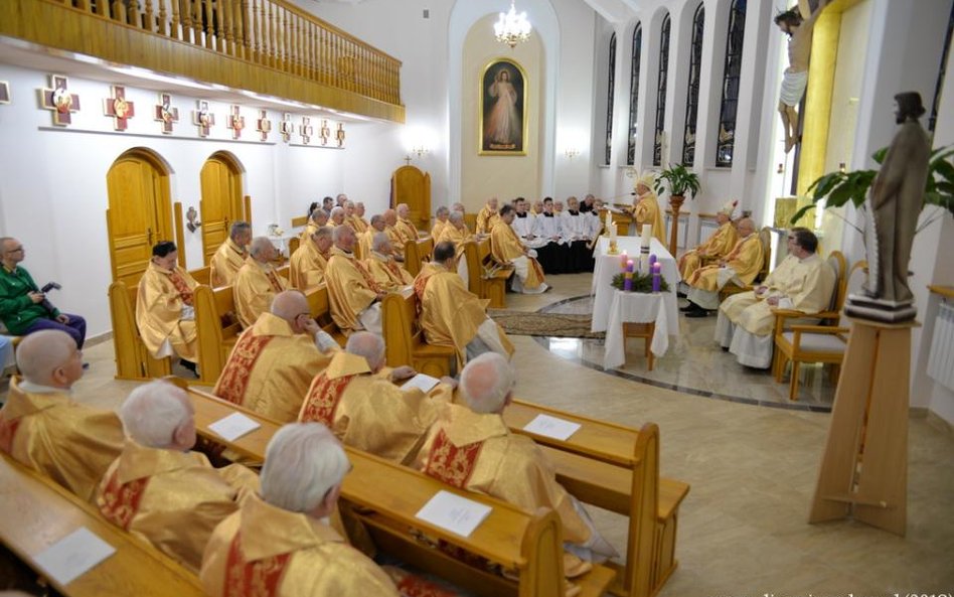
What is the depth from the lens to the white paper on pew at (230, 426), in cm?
322.3
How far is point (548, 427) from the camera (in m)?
3.13
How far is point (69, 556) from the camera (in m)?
2.13
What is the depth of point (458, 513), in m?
2.33
